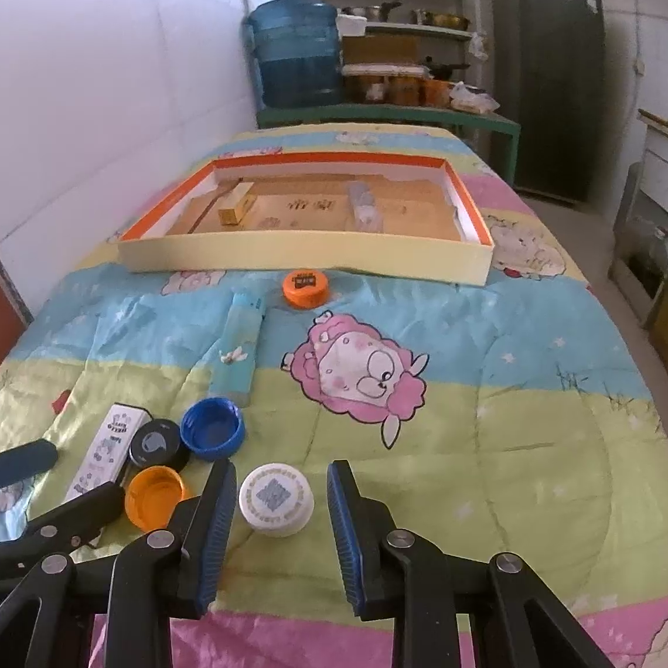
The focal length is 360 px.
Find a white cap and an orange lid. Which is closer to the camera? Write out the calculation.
White cap: at (276, 497), depth ≈ 13.9 cm
Orange lid: at (305, 288), depth ≈ 22.7 cm
Compare the depths: 13.9 < 22.7
Closer: white cap
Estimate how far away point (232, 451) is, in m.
0.166
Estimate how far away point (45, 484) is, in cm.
16.5
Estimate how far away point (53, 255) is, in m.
0.309
